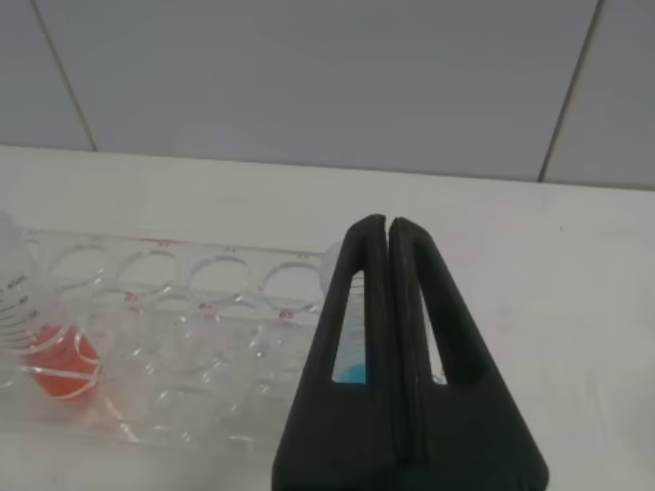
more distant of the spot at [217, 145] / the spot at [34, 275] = The spot at [217, 145].
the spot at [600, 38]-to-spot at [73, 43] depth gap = 7 centimeters.
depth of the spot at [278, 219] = 37 centimeters.
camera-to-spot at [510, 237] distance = 35 centimeters.
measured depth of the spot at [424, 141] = 39 centimeters.
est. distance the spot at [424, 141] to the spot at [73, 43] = 29 centimeters.
